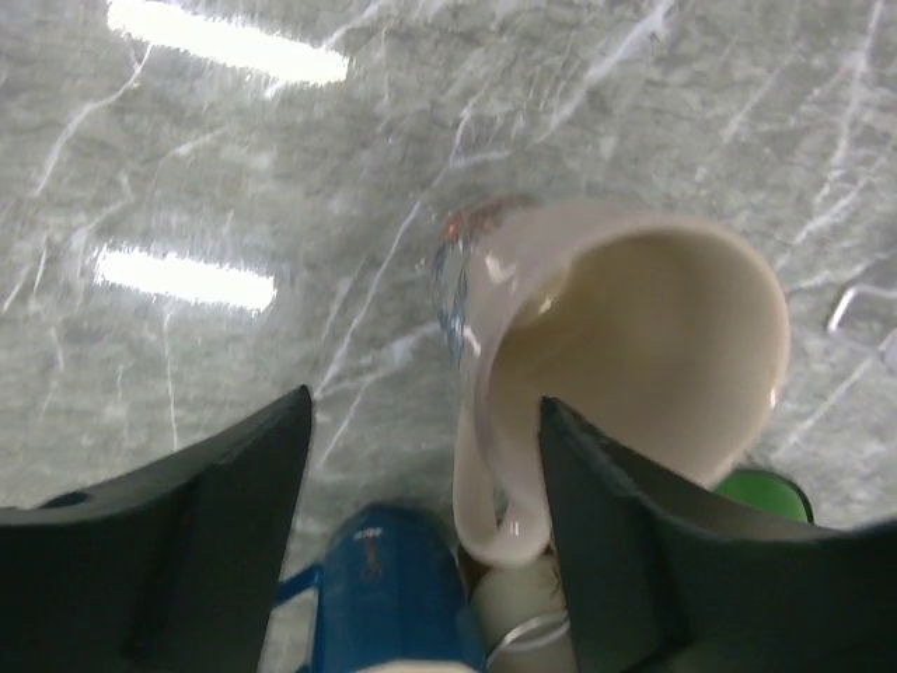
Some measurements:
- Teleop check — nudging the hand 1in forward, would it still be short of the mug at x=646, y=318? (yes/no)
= yes
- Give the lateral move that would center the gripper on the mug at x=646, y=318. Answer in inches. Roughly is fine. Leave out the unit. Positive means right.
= +3
